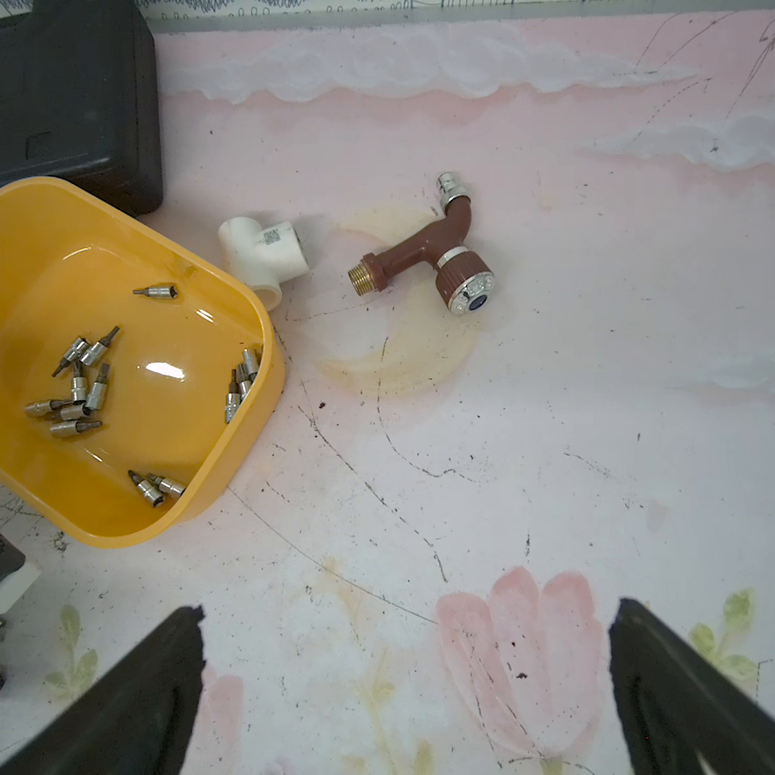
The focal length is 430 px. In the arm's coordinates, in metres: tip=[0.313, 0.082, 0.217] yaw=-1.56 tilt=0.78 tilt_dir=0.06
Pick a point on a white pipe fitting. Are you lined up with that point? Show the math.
White pipe fitting: pixel (263, 254)
Spot straight below the gripper: (415, 563)
Error right in the picture ≈ -0.109 m
Error up in the picture ≈ 0.193 m
Picture right, in the arm's axes = (cos(yaw), sin(yaw)) = (cos(-1.56), sin(-1.56)) = (0.011, -1.000)
Picture up, in the arm's axes = (-sin(yaw), cos(yaw)) = (1.000, 0.011)
Move = error right * picture right + error up * picture up = -0.109 * (0.011, -1.000) + 0.193 * (1.000, 0.011) = (0.192, 0.111) m
Target = tip + move = (0.313, 0.082) + (0.192, 0.111) = (0.505, 0.193) m
Length of the move = sqrt(0.192^2 + 0.111^2) = 0.222 m
Lined up (within 0.02 m)? 0.222 >= 0.02, so no
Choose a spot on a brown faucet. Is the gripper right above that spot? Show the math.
Brown faucet: pixel (465, 278)
Spot straight below the gripper: (415, 563)
Error right in the picture ≈ 0.034 m
Error up in the picture ≈ 0.172 m
Picture right, in the arm's axes = (cos(yaw), sin(yaw)) = (cos(-1.56), sin(-1.56)) = (0.011, -1.000)
Picture up, in the arm's axes = (-sin(yaw), cos(yaw)) = (1.000, 0.011)
Move = error right * picture right + error up * picture up = 0.034 * (0.011, -1.000) + 0.172 * (1.000, 0.011) = (0.172, -0.032) m
Target = tip + move = (0.313, 0.082) + (0.172, -0.032) = (0.485, 0.050) m
Length of the move = sqrt(0.172^2 + (-0.032)^2) = 0.175 m
Lined up (within 0.02 m)? 0.175 >= 0.02, so no
